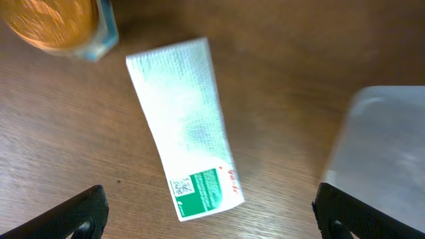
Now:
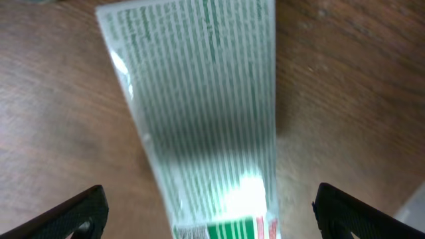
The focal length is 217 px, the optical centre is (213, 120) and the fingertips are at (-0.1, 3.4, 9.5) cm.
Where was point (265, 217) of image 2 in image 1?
[225, 167]
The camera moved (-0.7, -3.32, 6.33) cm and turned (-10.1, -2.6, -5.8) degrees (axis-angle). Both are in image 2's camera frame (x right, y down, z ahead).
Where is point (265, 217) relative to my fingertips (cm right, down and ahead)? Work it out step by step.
Same point in image 1: (225, 167)
Lens distortion: small
Corrected for the turn = (225, 167) rotated by (10.1, 2.6, 5.8) degrees = (232, 130)
Disparity in y = 130 − 217 = -87 px
Pixels from centre = 130 − 120 = 10 px
Depth = (focal length × move down − pixels from centre × move ahead) / disparity = (217 × (-3.32) − 10 × 6.33) / (-87) = (-720.44 − 63.3) / (-87) = -783.74 / (-87) = 9.0 cm
Right of the camera = (x − centre x) × depth / focal length = (265 − 213) × 9.0 / 217 = 2.2 cm
Down from the camera = (y − centre y) × depth / focal length = (217 − 120) × 9.0 / 217 = 4.0 cm
Offset = (right, down, depth) − fingertips = (2.2, 4.0, 9.0) − (-0.1, 3.4, 9.5) = (2.3, 0.6, -0.5) cm
Would closing now pinch that exact spot? maybe
